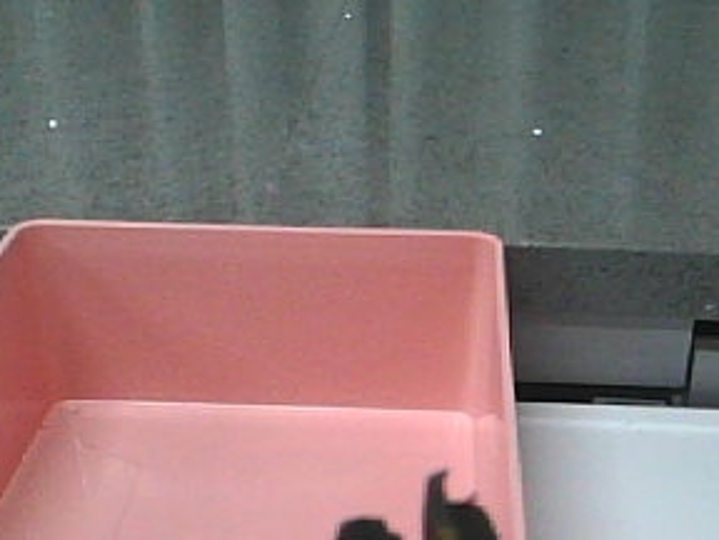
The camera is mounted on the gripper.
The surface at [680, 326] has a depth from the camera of 63.4 cm.
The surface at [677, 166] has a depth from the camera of 70.6 cm.
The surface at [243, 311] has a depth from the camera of 61.6 cm.
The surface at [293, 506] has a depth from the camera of 56.5 cm.
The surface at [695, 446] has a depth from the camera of 61.3 cm.
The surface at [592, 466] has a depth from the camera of 59.8 cm.
